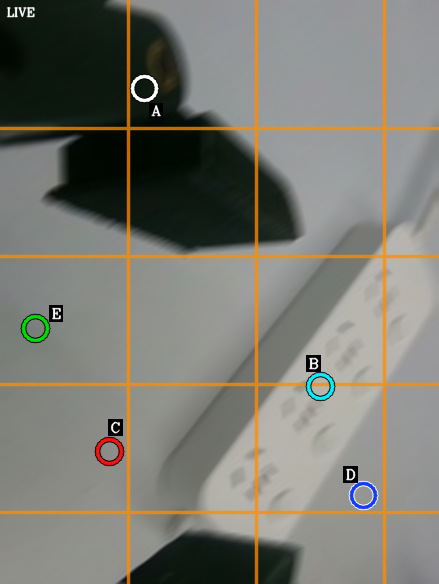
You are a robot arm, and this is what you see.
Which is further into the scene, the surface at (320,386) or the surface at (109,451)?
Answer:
The surface at (320,386)
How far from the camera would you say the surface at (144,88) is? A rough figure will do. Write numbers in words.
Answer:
Three inches
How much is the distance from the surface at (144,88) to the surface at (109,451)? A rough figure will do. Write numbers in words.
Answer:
Seven inches
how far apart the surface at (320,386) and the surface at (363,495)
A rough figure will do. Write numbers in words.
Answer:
Five inches
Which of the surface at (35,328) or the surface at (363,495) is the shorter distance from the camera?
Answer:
The surface at (35,328)
